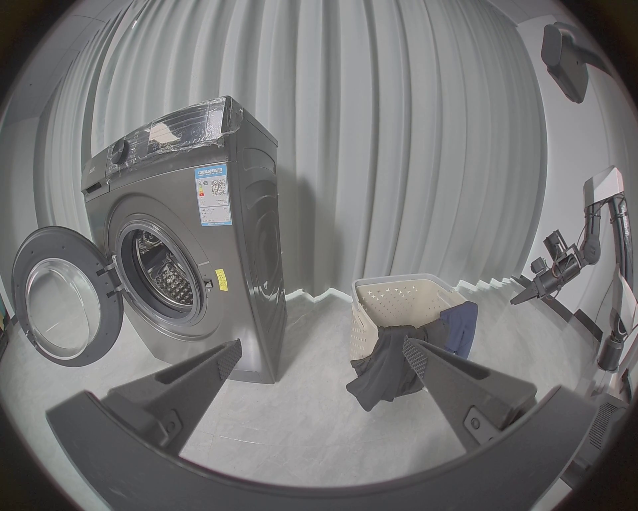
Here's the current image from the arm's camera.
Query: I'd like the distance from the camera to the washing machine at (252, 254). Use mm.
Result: It's roughly 385 mm from the lens.
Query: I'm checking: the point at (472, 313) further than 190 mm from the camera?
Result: Yep
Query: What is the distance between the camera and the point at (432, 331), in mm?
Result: The camera is 385 mm from the point at (432, 331).
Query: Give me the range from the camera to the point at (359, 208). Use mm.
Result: It's about 837 mm away.
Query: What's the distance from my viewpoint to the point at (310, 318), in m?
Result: Its depth is about 0.897 m.
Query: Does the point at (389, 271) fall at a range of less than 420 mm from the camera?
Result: Nope
